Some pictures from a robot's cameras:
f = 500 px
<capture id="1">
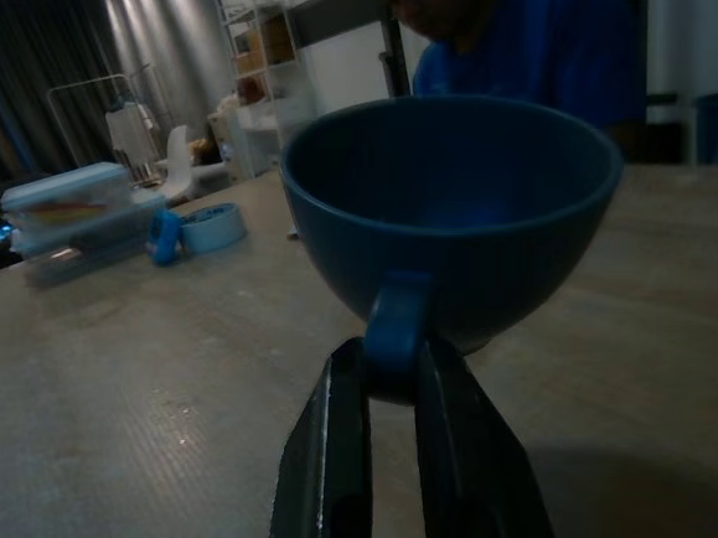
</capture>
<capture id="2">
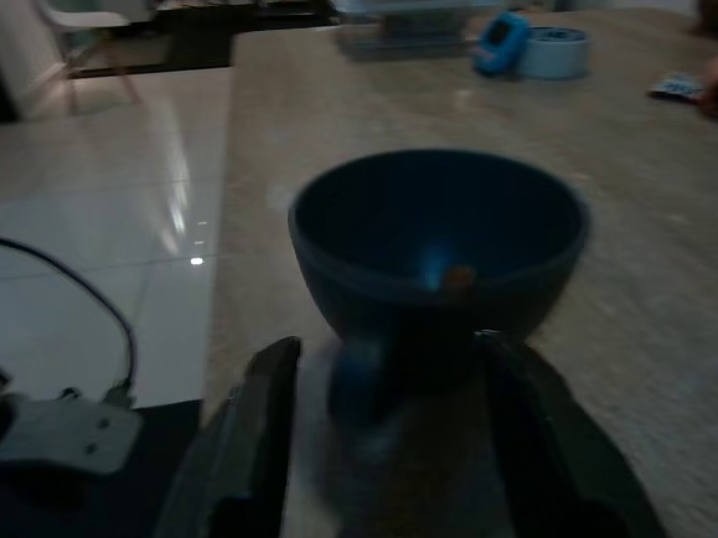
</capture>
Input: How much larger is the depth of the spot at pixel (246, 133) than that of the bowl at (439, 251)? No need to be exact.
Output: Roughly 0.22 m.
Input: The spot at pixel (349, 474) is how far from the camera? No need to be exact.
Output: Roughly 0.18 m.
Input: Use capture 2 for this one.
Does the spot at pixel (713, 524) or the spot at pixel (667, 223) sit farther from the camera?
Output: The spot at pixel (667, 223).
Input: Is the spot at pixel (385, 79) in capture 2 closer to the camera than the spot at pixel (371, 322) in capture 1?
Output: No.
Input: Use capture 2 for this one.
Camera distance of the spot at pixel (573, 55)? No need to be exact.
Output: Roughly 0.55 m.
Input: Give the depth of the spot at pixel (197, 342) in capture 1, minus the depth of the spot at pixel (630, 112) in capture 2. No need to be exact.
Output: -0.07 m.
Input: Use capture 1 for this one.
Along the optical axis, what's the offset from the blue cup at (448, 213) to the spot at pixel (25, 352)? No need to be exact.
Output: Roughly 0.28 m.
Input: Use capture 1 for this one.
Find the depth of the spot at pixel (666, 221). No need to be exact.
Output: Roughly 0.42 m.
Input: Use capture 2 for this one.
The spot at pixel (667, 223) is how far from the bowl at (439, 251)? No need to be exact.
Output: Roughly 0.17 m.
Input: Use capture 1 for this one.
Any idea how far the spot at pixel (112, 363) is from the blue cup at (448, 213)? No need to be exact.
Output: Roughly 0.34 m.
